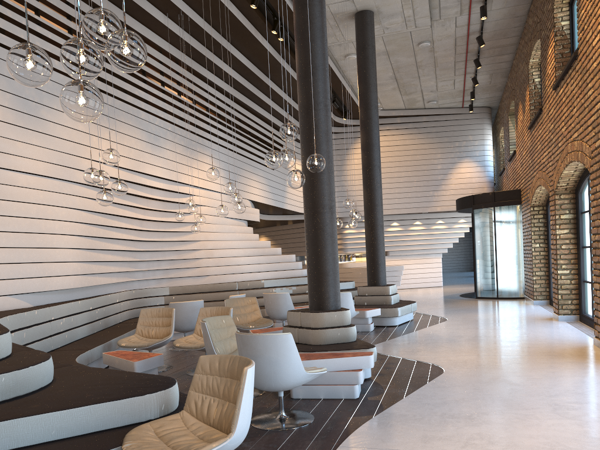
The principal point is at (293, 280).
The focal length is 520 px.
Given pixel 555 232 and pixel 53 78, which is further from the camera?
pixel 555 232

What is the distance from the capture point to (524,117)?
39.1 feet

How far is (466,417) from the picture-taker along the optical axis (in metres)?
4.04

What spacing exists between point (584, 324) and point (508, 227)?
515cm

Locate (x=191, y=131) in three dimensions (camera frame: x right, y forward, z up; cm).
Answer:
(-205, 1029, 298)

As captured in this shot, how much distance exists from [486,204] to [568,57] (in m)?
5.39

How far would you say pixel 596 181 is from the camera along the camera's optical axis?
627 centimetres

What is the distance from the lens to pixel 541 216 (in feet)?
37.7

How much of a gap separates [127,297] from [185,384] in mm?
4250

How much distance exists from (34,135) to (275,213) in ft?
36.7

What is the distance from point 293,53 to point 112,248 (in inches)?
264

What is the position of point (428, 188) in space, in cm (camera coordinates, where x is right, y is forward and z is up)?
(462, 1775, 316)

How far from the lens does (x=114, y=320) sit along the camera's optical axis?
8.63m

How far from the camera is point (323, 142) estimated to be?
582 cm

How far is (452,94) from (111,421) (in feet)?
51.5

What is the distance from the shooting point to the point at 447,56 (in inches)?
505

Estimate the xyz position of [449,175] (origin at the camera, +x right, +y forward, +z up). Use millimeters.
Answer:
(5328, 17677, 3607)

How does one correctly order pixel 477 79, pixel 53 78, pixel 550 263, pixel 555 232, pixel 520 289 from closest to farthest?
1. pixel 53 78
2. pixel 555 232
3. pixel 550 263
4. pixel 520 289
5. pixel 477 79

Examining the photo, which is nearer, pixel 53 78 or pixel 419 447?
pixel 419 447

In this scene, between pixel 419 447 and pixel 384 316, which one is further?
pixel 384 316

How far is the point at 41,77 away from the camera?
2.08 metres

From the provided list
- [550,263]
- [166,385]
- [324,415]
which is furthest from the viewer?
[550,263]

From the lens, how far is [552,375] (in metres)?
5.21
